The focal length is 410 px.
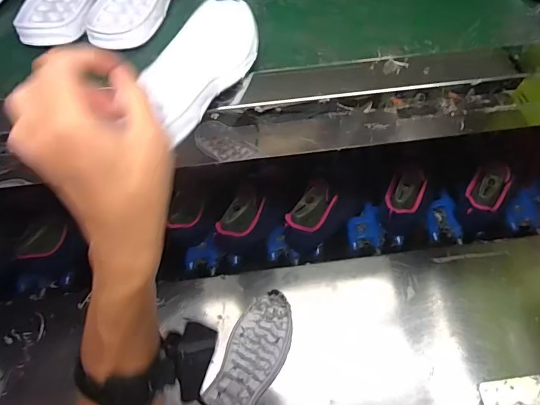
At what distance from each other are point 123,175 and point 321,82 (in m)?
0.204

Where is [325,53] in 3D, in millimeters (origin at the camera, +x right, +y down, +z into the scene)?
(58, -153, 404)

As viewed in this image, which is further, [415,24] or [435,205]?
[435,205]

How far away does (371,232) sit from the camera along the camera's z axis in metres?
0.693

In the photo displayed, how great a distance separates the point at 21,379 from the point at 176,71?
0.526 meters

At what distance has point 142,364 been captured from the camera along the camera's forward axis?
330 millimetres

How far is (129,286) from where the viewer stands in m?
0.288

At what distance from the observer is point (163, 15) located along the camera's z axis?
452 millimetres

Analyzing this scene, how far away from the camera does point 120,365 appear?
31.6 cm

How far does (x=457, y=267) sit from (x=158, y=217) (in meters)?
0.495

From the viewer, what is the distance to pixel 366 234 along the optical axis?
0.692 meters

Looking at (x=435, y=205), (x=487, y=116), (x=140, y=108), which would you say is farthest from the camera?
(x=435, y=205)

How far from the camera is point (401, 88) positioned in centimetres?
36.2

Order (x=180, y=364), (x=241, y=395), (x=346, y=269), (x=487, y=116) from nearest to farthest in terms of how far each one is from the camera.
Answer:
1. (x=180, y=364)
2. (x=487, y=116)
3. (x=241, y=395)
4. (x=346, y=269)

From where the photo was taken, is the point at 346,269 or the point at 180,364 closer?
the point at 180,364

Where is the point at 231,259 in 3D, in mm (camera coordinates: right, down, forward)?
(-62, 95, 708)

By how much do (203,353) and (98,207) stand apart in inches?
6.29

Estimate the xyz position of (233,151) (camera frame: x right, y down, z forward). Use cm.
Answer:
(-6.2, -9.2, 73.0)

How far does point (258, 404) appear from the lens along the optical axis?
0.557 m

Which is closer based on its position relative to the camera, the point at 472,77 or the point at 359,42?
the point at 472,77

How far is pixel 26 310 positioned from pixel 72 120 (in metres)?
0.538

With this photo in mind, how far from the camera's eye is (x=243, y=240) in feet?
2.309

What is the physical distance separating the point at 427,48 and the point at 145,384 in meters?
0.393
